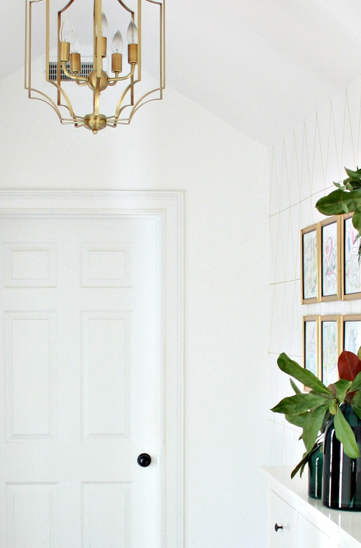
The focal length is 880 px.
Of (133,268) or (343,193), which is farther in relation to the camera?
(133,268)

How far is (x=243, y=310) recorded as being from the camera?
4.04 metres

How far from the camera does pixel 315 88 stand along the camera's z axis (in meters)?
3.27

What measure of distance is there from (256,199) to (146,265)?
22.6 inches

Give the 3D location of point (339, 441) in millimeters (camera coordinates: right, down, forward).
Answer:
(453, 477, 2489)

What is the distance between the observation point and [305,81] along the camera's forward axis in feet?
10.7

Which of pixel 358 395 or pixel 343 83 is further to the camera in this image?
pixel 343 83

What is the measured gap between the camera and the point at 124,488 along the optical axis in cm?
400

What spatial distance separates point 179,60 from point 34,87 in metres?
0.79

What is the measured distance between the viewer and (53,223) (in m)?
4.04

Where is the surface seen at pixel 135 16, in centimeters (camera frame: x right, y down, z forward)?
(-18, -96, 350)

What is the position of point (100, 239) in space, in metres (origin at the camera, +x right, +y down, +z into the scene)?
(-0.37, -0.15, 4.06)

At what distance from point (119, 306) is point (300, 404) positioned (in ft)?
5.62

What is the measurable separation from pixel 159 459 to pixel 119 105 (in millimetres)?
2257

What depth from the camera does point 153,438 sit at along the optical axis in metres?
4.03

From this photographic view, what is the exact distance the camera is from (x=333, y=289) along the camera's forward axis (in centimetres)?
310

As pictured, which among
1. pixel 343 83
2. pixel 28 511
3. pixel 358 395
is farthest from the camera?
pixel 28 511

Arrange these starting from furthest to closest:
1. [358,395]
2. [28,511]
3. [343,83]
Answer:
[28,511]
[343,83]
[358,395]

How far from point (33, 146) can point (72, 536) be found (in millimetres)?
1779

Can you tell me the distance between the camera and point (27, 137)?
156 inches

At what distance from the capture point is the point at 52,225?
13.2ft

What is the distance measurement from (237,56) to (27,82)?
49.4 inches
